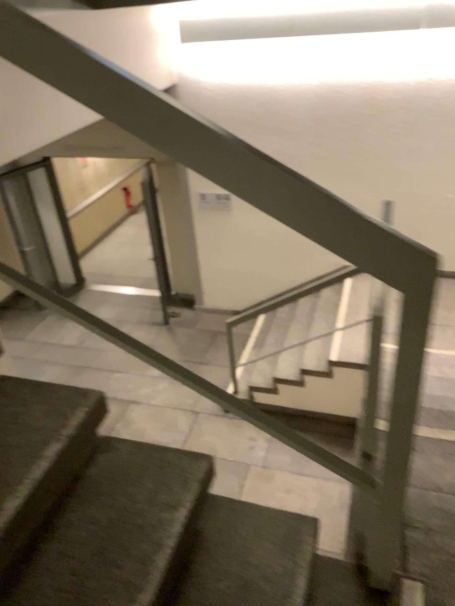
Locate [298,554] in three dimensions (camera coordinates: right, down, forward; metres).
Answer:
(0.18, 0.64, 1.25)

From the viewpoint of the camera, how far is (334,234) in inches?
33.0

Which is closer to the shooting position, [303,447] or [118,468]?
[303,447]

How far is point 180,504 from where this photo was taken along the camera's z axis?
1.23 metres

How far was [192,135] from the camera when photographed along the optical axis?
0.83 metres

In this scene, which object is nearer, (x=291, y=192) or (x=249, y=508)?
(x=291, y=192)

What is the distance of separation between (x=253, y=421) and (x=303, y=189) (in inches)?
23.0

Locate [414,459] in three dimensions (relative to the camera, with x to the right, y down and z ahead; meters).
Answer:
(0.70, 0.61, 1.90)

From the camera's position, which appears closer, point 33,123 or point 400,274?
point 400,274

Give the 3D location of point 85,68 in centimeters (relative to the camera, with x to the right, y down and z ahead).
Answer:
(-23, -37, 83)

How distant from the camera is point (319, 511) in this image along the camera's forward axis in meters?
4.29

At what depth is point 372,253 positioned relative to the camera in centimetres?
83

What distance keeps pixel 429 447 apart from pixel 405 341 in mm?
1206

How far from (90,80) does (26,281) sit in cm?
54

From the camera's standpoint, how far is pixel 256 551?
126cm

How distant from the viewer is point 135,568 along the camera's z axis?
108 cm

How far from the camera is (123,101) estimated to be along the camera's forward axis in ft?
2.71

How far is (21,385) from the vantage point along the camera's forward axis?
1.40 metres

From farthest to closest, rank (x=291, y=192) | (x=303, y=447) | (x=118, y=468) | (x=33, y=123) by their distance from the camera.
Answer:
(x=33, y=123) > (x=118, y=468) > (x=303, y=447) > (x=291, y=192)

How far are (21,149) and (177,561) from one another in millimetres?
3052

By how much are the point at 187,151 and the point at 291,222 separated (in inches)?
8.3

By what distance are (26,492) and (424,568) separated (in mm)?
1232

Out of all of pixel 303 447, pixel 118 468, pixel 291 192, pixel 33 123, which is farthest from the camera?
pixel 33 123
